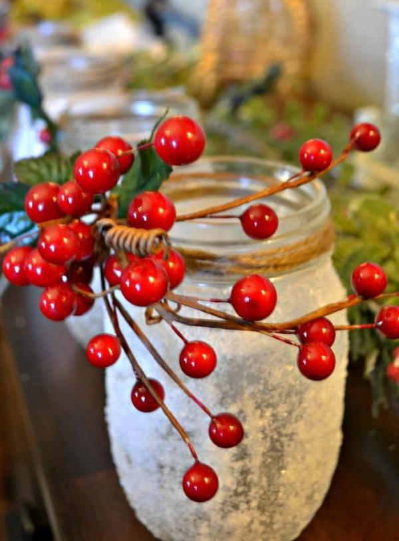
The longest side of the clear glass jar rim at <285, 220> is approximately 6.6cm.
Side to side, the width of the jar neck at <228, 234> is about 6.0cm.
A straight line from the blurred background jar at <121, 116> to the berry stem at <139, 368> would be 31.8cm long.
